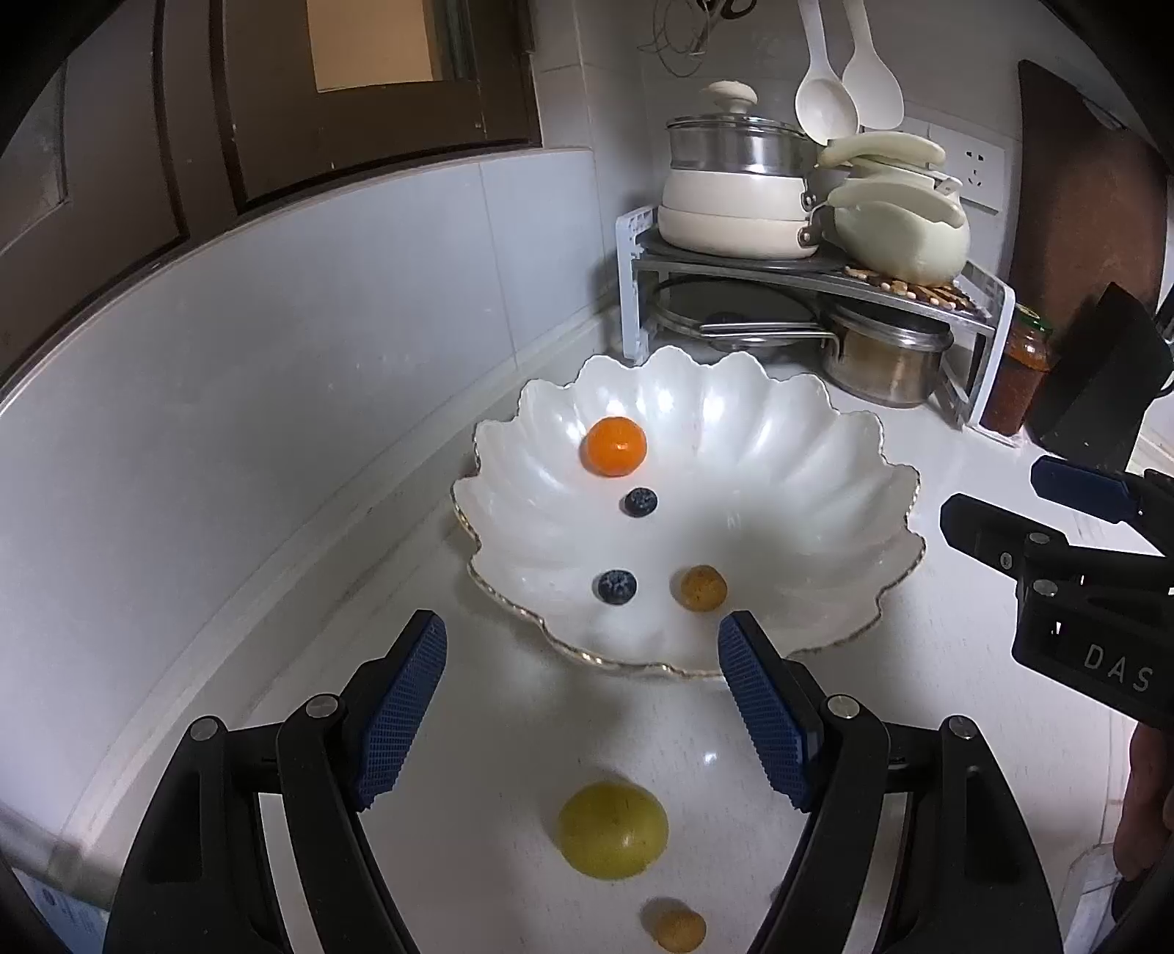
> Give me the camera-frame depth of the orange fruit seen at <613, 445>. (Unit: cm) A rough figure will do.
32 cm
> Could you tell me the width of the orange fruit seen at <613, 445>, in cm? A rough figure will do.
5 cm
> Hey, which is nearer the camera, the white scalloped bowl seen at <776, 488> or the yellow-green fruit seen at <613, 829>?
the yellow-green fruit
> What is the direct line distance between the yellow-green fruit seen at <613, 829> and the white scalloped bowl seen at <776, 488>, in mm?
254 mm
